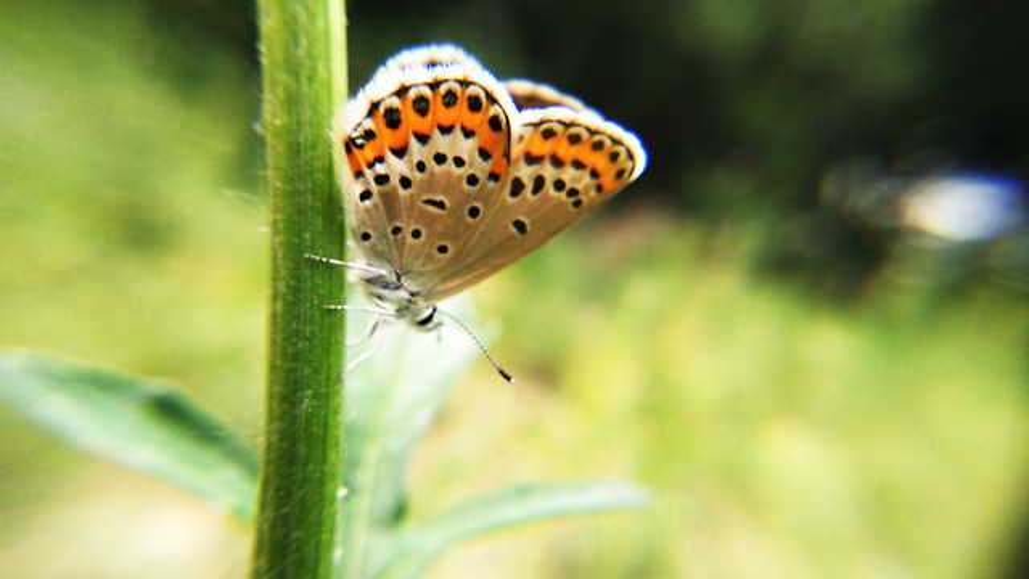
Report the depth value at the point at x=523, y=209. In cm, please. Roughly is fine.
approx. 4 cm

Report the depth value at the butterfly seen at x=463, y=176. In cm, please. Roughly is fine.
approx. 4 cm

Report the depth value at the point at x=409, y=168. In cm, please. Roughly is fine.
approx. 4 cm

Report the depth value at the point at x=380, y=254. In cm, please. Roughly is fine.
approx. 4 cm

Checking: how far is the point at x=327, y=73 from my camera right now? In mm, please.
approx. 24 mm

